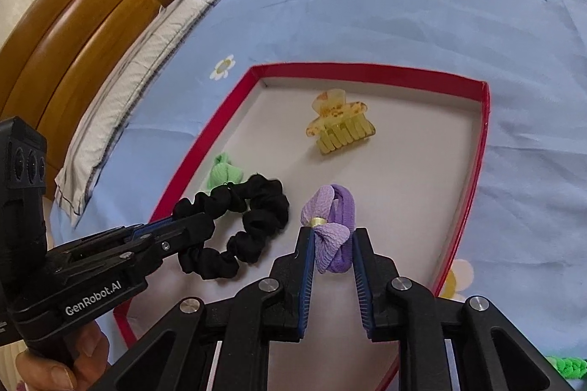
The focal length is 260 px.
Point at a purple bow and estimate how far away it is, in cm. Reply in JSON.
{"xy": [333, 202], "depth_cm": 14.1}
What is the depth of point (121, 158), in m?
0.348
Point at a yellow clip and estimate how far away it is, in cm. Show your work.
Position in the image: (342, 123)
Opposite edges: (306, 130), (366, 106)
Apparent size = √((366 − 306)² + (130 − 106)²) = 65 px
True size ≈ 4.1 cm
Distance from the camera = focal length × true size ÷ apparent size = 260 × 4.1 ÷ 65 = 16.4 cm
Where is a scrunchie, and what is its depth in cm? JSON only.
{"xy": [267, 216], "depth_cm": 15.6}
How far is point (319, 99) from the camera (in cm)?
17.0
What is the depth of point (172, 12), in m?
0.491
